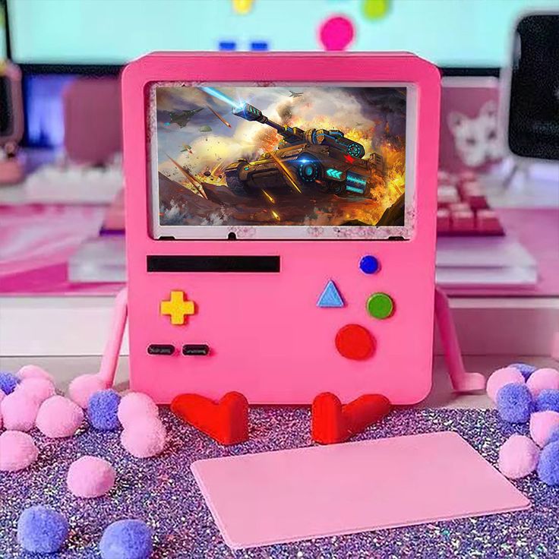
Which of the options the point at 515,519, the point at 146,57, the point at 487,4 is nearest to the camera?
the point at 515,519

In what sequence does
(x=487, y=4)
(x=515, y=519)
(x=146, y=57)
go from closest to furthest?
1. (x=515, y=519)
2. (x=146, y=57)
3. (x=487, y=4)

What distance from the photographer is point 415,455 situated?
2.12 ft

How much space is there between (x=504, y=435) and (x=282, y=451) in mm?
173

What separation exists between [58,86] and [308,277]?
0.29 m

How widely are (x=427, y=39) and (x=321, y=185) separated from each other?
0.21m

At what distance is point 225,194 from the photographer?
0.70 m

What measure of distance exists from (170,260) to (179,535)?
0.24 m

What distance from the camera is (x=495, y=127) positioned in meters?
0.83

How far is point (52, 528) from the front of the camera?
1.69 feet

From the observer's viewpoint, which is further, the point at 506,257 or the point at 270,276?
the point at 506,257

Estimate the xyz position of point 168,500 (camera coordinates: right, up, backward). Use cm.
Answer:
(-7, -14, -58)

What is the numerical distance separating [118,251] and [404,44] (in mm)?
323

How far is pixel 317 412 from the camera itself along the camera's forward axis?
0.68 m

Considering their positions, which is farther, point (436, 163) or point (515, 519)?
point (436, 163)

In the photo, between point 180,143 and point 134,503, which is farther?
point 180,143

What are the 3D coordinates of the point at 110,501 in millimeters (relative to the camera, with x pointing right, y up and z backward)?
(-109, -143, -581)

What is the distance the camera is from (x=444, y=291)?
0.85 metres

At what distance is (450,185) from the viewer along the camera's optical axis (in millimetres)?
839

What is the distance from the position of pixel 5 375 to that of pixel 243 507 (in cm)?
26

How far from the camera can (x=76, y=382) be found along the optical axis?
735mm

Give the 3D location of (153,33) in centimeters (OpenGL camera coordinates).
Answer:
(-11, 22, -80)

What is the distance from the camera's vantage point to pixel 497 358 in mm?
849
